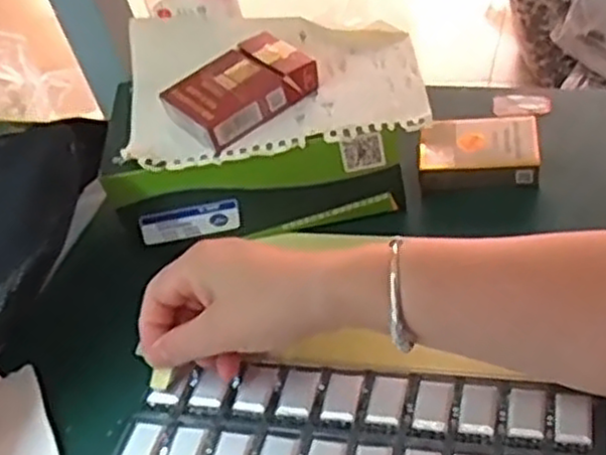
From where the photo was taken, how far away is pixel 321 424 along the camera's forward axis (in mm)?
424

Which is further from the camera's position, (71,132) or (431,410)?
(71,132)

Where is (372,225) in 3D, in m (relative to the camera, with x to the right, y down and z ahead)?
(0.052, -0.001, 0.541)

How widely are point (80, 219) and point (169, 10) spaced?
0.536 ft

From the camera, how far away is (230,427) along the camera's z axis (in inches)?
17.14

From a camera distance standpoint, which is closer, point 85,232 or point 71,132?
point 85,232

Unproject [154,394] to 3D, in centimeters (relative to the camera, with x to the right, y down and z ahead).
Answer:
(-8.3, 9.7, 46.1)

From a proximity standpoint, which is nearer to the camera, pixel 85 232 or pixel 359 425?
pixel 359 425

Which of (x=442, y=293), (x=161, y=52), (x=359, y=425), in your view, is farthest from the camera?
(x=161, y=52)

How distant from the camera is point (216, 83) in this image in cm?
50.8

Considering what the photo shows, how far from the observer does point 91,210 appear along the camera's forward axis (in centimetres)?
54.6

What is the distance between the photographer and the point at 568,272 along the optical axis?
0.36 meters

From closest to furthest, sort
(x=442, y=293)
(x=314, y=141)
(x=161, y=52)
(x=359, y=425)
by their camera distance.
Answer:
(x=442, y=293), (x=359, y=425), (x=314, y=141), (x=161, y=52)

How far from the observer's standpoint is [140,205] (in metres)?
0.53

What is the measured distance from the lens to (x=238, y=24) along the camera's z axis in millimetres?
579

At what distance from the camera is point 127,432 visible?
0.45m

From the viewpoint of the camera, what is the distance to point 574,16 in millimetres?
1469

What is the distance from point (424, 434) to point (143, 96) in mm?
311

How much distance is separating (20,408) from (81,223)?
0.415ft

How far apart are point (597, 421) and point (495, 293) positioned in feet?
0.31

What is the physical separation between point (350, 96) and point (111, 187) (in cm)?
16.8

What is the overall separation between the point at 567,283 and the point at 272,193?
0.23 meters

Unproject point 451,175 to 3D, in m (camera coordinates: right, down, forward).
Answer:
(0.109, -0.038, 0.533)
